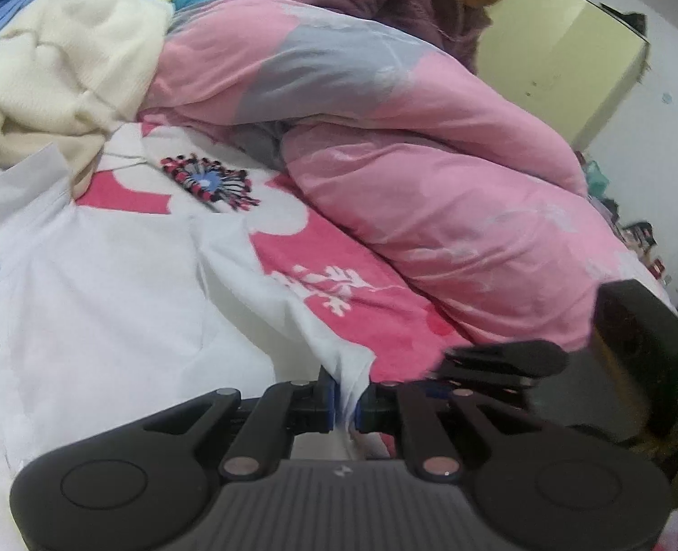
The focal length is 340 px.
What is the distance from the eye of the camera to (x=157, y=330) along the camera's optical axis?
0.607 ft

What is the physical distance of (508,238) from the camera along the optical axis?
314 millimetres

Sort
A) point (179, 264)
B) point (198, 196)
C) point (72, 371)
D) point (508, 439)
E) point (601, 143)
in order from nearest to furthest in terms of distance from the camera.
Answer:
point (508, 439), point (72, 371), point (179, 264), point (198, 196), point (601, 143)

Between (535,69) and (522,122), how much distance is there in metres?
1.351

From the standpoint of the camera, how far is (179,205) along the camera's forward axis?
0.296m

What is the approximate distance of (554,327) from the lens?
0.306 meters

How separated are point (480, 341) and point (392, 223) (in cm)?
16.6

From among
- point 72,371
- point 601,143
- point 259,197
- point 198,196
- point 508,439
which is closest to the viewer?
point 508,439

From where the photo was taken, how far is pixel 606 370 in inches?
5.87

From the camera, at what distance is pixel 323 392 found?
0.325 feet

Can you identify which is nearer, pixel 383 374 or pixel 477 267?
pixel 383 374

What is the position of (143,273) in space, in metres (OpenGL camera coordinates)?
(-0.141, 0.002, -0.214)

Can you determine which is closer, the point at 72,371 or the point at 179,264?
the point at 72,371

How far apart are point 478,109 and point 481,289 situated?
205 millimetres

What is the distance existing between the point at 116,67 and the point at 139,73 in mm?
35

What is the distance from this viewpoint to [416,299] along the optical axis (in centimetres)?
36.2

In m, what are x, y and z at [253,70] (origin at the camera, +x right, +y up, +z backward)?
(-0.092, 0.219, -0.305)

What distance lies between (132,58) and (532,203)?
0.517 meters

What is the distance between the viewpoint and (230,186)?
0.359 metres

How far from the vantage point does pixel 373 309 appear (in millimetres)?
319

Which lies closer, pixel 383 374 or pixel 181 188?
pixel 383 374

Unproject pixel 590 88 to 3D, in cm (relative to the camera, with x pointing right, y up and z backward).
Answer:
(116.2, 87.4, -104.8)

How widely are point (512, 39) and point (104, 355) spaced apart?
1.845m
